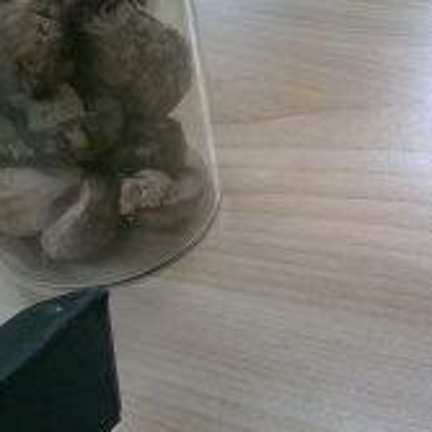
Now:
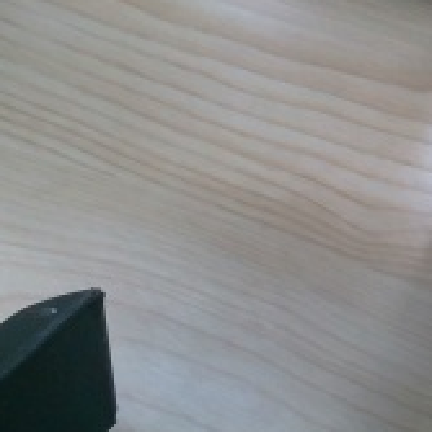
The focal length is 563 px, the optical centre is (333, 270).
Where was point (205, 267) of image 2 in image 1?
out of view
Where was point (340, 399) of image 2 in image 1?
out of view
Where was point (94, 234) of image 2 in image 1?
out of view
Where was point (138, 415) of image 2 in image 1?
out of view
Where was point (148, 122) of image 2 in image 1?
out of view
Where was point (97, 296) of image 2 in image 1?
on the gripper
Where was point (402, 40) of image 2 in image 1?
hidden
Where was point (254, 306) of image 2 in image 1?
out of view
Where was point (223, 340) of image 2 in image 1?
out of view
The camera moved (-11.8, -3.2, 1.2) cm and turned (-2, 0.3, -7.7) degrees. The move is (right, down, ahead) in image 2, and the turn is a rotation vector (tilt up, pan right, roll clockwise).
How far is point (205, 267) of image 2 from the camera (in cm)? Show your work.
Same point in image 1: out of view, so can't triangulate
Depth ≈ 12.8 cm
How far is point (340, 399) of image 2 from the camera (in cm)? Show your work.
Same point in image 1: out of view, so can't triangulate
Depth ≈ 11.4 cm
